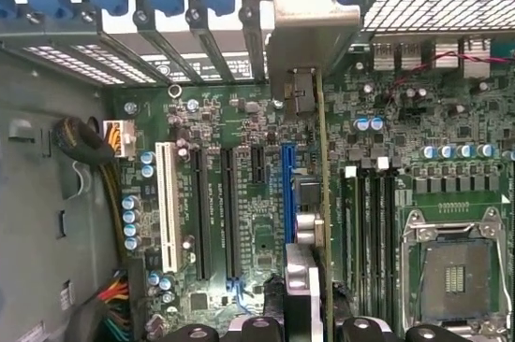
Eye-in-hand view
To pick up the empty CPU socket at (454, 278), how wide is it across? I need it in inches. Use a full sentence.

The real-world width of the empty CPU socket at (454, 278) is close to 1.9in.

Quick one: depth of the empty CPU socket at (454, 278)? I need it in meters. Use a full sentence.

The estimated depth of the empty CPU socket at (454, 278) from the camera is 0.262m.

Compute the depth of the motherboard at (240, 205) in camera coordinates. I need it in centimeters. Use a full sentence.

From the viewpoint of this photo, the motherboard at (240, 205) is 25.4cm away.

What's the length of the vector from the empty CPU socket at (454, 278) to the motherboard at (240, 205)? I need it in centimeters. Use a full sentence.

The real-world distance between the empty CPU socket at (454, 278) and the motherboard at (240, 205) is approximately 16.1cm.

